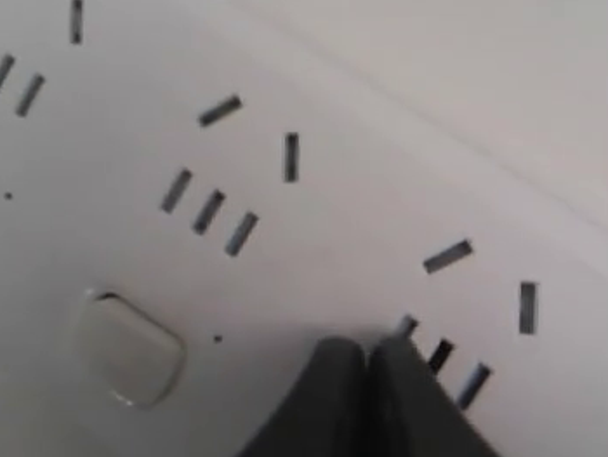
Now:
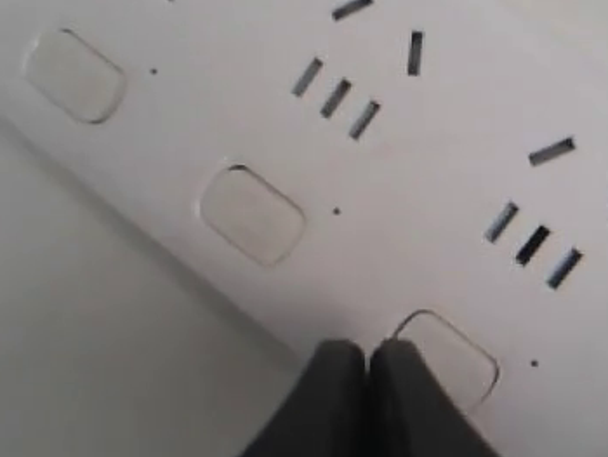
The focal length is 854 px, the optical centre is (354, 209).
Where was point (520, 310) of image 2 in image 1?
hidden
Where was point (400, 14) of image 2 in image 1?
[272, 116]
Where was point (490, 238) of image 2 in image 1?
hidden
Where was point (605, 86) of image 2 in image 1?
[498, 180]
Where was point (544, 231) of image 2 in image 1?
[447, 347]
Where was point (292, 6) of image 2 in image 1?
[155, 114]
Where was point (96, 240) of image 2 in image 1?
out of view
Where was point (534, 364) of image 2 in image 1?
out of view
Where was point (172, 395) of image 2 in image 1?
out of view
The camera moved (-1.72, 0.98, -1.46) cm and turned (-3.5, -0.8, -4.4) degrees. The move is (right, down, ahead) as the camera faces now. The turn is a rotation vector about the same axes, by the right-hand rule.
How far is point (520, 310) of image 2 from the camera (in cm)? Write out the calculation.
In image 1: hidden, so can't triangulate
Estimated depth ≈ 14.0 cm
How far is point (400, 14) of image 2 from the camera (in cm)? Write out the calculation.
In image 1: (272, 116)
Lens distortion: small
Corrected for the turn = (272, 116) rotated by (3.5, 0.8, 4.4) degrees = (293, 57)
Shift in x = 293 − 400 = -107 px
Pixels from centre = 293 − 354 = -61 px
Depth = (focal length × move right − pixels from centre × move ahead) ÷ shift = (854 × (-1.72) − (-61) × (-1.46)) ÷ (-107) = (-1468.88 − 89.06) ÷ (-107) = -1557.94 ÷ (-107) = 14.6 cm
